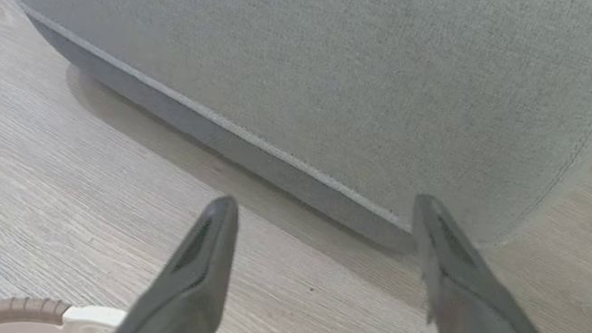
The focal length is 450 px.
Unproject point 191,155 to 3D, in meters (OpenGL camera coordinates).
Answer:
(-0.118, 0.013, -0.519)

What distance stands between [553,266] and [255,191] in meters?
0.364

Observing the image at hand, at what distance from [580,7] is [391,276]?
0.315 m

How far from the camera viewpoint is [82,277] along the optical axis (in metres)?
0.412

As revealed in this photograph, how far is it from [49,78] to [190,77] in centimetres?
27.8

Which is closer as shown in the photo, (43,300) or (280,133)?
(43,300)

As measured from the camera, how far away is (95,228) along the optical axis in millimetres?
443

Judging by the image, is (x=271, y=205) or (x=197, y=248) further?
(x=271, y=205)

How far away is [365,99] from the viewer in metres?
0.302

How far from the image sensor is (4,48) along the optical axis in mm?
579

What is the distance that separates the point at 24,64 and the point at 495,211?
0.564 meters

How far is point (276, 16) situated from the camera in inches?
11.78

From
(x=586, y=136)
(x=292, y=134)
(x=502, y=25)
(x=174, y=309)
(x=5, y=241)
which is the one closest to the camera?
(x=174, y=309)

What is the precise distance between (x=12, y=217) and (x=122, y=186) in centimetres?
9.9

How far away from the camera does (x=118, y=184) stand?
1.576 ft

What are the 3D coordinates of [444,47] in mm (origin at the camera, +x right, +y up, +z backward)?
(87, 71, -256)

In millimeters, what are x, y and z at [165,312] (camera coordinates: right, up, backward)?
(-23, -26, -82)

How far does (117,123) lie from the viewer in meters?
0.531

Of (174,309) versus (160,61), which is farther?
(160,61)

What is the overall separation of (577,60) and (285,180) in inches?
10.31

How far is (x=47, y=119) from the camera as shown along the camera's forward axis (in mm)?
518

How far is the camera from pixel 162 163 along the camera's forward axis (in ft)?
1.664

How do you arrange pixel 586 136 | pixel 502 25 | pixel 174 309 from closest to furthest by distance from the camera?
pixel 174 309 < pixel 502 25 < pixel 586 136
